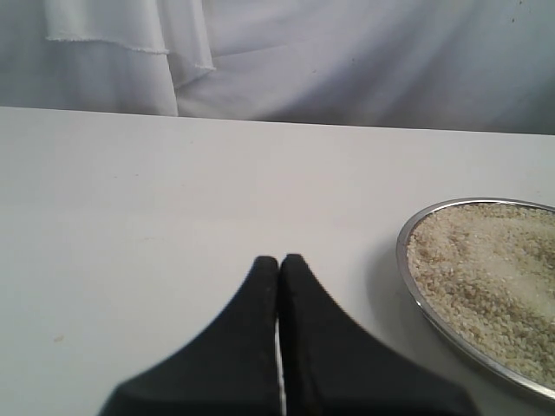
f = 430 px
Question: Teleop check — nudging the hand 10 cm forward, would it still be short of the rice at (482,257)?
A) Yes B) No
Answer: A

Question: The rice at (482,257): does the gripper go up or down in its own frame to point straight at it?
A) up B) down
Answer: B

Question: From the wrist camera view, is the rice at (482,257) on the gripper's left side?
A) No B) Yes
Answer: A

